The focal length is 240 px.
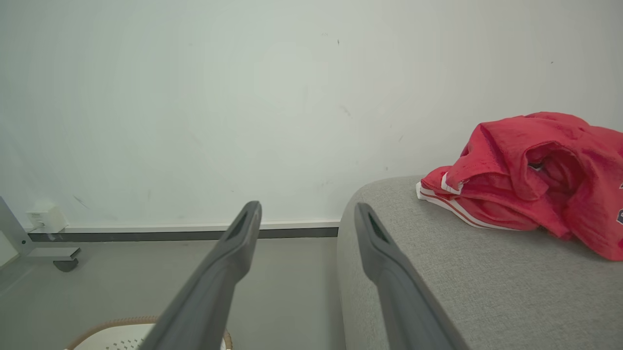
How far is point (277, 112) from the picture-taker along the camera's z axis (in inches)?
25.26

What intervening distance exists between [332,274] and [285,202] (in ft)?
0.88

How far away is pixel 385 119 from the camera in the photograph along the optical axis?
2.107 ft

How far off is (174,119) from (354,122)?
0.50 m

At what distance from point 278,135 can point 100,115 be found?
512 millimetres

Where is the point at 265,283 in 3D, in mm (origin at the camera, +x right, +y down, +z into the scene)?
(-131, 260, 690)

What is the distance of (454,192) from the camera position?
293 mm

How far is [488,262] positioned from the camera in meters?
0.25

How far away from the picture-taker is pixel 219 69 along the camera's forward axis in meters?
0.59

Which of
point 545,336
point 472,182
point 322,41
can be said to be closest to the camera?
point 545,336

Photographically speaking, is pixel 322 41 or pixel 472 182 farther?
pixel 322 41

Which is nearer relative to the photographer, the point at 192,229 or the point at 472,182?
the point at 472,182

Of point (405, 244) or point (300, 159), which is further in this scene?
point (300, 159)

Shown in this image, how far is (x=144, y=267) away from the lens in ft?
2.50

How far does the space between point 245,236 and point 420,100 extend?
66.9 cm

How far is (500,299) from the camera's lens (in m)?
0.22

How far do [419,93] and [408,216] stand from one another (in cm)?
41.1

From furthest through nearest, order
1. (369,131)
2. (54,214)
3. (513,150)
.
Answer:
(54,214) → (369,131) → (513,150)

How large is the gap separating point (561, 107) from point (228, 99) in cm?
90.5

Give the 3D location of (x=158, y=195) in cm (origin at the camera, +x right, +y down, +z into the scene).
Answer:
(-50.1, 0.4, 77.8)

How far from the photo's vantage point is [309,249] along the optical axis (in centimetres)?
80.4

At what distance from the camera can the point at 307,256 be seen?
77.2 centimetres

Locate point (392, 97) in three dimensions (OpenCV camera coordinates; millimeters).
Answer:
(214, -253, 616)
